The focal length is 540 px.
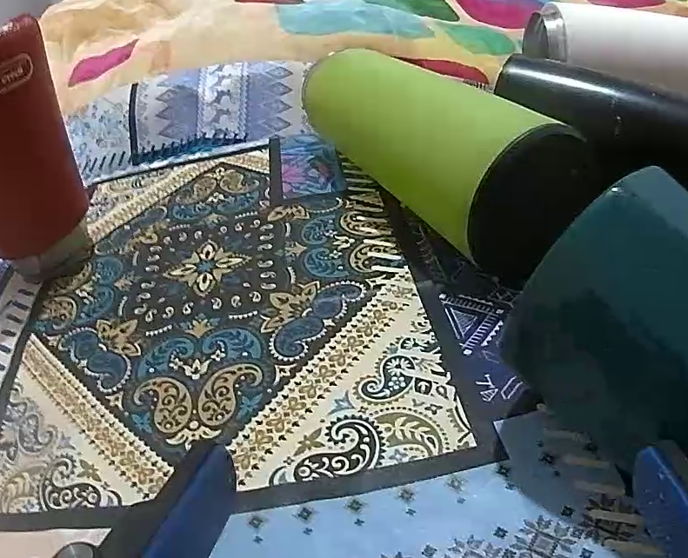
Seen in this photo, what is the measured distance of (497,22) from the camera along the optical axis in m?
0.67

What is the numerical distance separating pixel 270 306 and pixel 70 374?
8.7 centimetres

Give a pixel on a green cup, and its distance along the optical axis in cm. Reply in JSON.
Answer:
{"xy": [444, 166], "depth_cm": 18.9}

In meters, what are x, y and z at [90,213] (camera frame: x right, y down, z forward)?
(-0.154, -0.040, 0.295)

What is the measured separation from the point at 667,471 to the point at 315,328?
0.14m

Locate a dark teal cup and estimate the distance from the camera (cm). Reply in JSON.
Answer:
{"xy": [679, 340], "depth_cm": 9.5}

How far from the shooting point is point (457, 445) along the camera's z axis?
150mm

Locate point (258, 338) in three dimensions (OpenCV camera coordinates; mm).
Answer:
(-32, 22, 196)

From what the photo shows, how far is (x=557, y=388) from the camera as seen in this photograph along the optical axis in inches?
4.71

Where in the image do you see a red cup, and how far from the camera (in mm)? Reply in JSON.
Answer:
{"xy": [10, 149], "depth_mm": 200}

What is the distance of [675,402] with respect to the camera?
0.10 m

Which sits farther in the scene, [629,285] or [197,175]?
[197,175]

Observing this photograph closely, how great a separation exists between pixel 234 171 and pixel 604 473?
0.26 m

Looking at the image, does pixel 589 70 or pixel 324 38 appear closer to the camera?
pixel 589 70

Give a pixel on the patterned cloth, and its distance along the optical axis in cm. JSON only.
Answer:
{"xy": [227, 296], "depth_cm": 21.8}

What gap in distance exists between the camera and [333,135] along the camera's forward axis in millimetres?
270

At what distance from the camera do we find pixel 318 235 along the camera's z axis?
0.24m

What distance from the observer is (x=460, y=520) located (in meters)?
0.13

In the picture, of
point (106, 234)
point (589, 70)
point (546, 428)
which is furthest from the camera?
point (106, 234)

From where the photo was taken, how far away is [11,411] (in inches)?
7.04

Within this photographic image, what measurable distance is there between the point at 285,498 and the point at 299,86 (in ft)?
1.44
